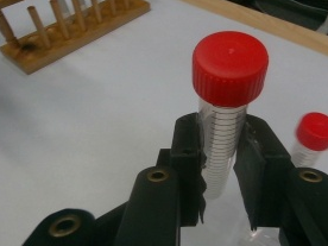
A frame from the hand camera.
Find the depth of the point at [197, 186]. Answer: ~3.0 inches.
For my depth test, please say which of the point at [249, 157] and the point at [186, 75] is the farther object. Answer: The point at [186, 75].
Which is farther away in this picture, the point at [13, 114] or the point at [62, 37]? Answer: The point at [62, 37].
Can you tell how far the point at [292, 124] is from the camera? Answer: ~11.4 inches.
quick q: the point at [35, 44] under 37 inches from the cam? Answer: Yes.
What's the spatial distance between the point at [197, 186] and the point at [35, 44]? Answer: ~15.7 inches.
